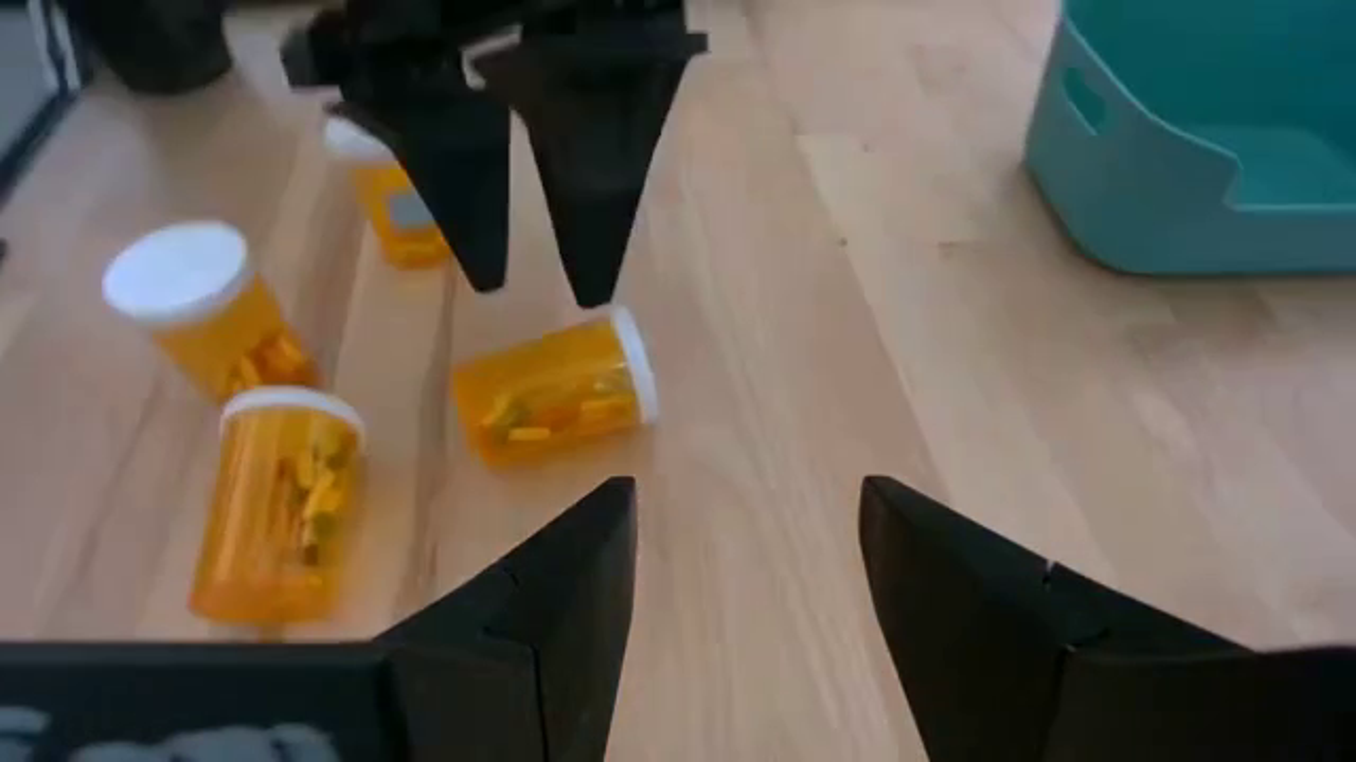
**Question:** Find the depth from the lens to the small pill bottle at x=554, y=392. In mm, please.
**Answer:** 246 mm

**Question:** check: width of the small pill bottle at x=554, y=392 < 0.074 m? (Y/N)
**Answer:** Y

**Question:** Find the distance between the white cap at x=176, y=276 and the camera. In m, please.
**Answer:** 0.227 m

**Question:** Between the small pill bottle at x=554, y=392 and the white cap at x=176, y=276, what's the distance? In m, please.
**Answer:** 0.130 m

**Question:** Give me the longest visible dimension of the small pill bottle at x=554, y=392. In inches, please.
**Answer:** 2.7 in

